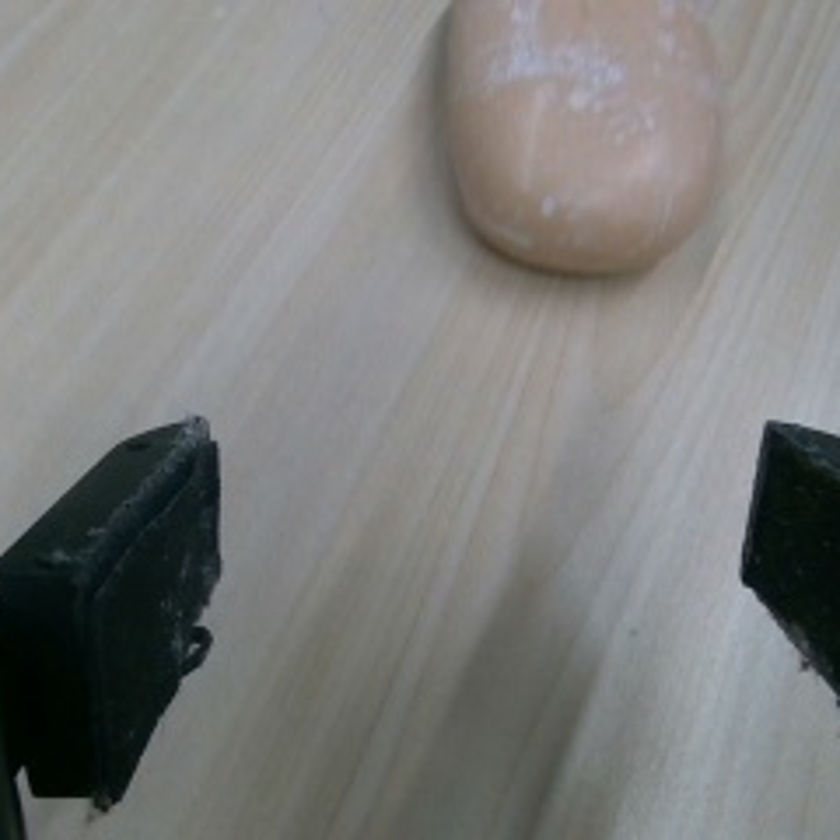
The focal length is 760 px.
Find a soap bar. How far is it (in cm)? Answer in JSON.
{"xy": [582, 82], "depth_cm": 14.8}
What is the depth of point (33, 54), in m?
0.181
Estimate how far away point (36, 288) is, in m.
0.157
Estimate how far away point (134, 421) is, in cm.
14.6
